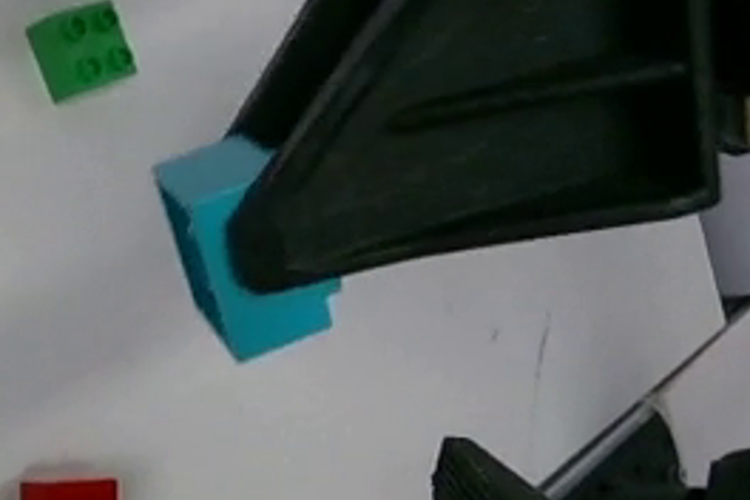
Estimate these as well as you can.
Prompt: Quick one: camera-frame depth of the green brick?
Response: Roughly 430mm.

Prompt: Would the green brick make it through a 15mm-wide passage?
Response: No.

